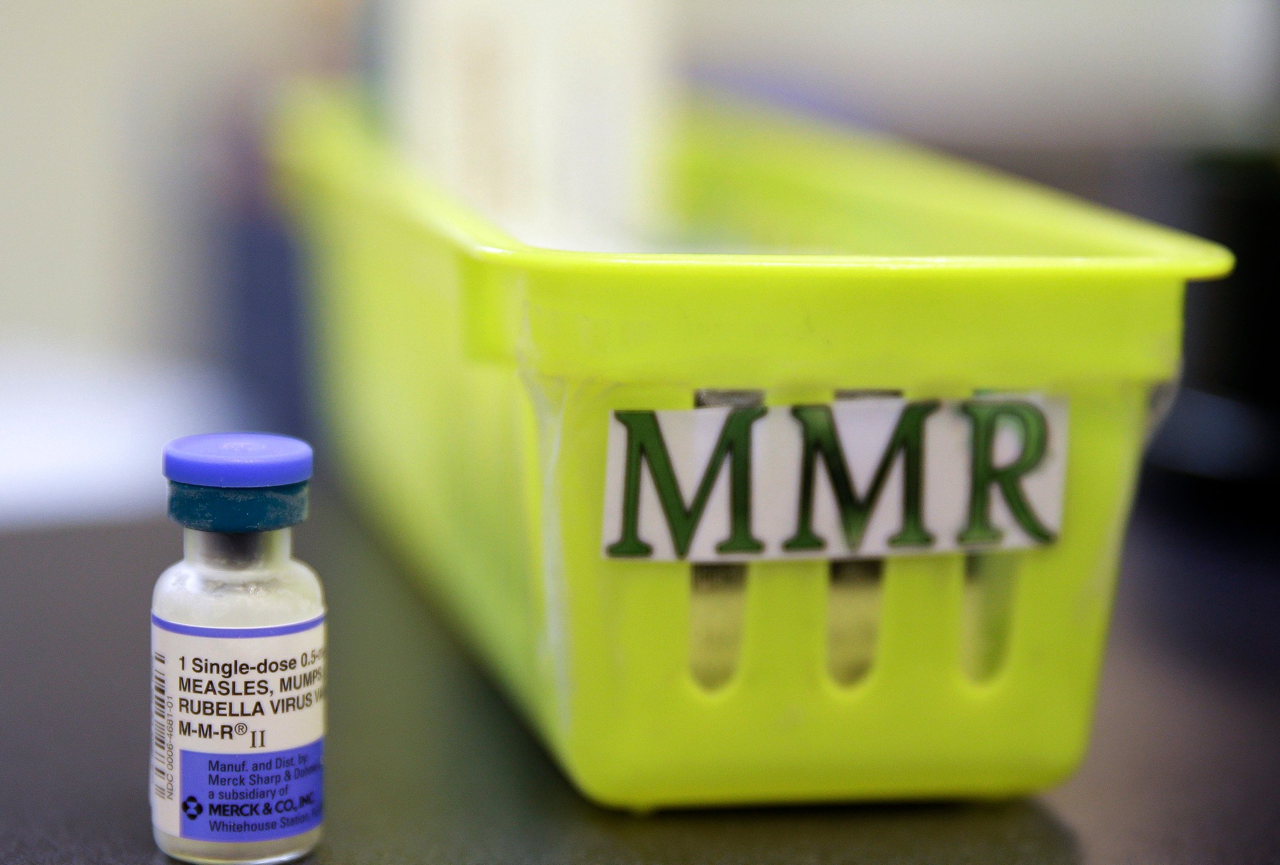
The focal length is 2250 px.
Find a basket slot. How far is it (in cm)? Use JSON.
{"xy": [717, 587], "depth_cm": 24.5}
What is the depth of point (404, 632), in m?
0.32
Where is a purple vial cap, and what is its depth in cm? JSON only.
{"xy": [237, 459], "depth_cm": 22.8}
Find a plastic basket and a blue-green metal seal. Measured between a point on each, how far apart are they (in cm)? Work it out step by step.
Plastic basket: at (801, 322), depth ≈ 23.4 cm
Blue-green metal seal: at (237, 507), depth ≈ 22.8 cm
Gap across the image ≈ 6.1 cm
Depth gap = 23.4 - 22.8 = 0.6 cm
Distance = √(gap across the image² + depth gap²) = √(6.1² + 0.6²) = 6.1 cm
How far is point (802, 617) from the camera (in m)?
0.25
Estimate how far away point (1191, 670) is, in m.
0.31
